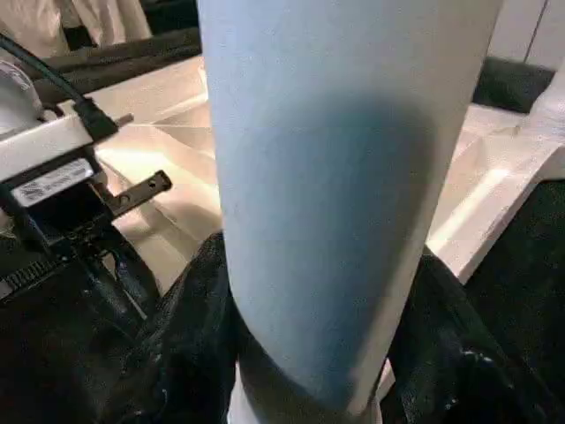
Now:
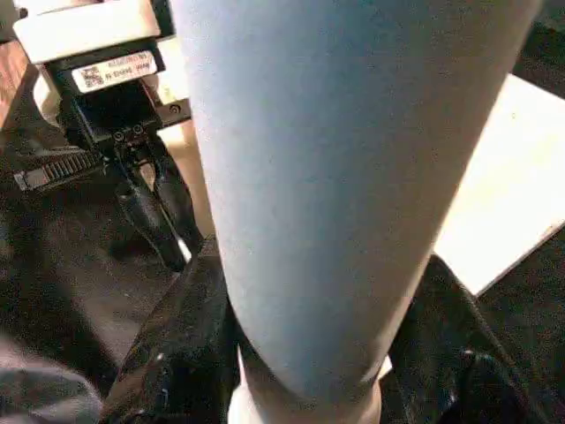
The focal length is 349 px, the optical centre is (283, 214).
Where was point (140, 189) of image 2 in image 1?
[102, 280]
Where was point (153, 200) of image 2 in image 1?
[117, 287]
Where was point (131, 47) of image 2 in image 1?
[66, 158]
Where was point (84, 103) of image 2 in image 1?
[32, 214]
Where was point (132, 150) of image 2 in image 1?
[89, 245]
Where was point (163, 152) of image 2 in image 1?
[120, 240]
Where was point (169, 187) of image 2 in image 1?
[131, 273]
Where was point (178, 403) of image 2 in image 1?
on the gripper
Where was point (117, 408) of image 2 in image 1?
on the gripper
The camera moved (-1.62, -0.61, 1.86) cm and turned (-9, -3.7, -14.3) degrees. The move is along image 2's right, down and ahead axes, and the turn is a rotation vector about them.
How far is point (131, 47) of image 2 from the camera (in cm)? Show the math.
Match in image 1: (66, 158)
Lens distortion: small
With the camera's turn undone = (66, 158) rotated by (9, 3.7, 14.3) degrees = (113, 53)
Parallax in x = 113 - 131 = -18 px
Pixels from centre = 113 - 283 = -170 px
Depth = (focal length * move right - pixels from centre * move ahead) / parallax = (349 * (-1.62) - (-170) * 1.86) / (-18) = (-565.38 - (-316.2)) / (-18) = -249.18 / (-18) = 13.8 cm
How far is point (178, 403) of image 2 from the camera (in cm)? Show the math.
Match in image 1: it moves with the camera, so can't triangulate
Depth: about 5.9 cm
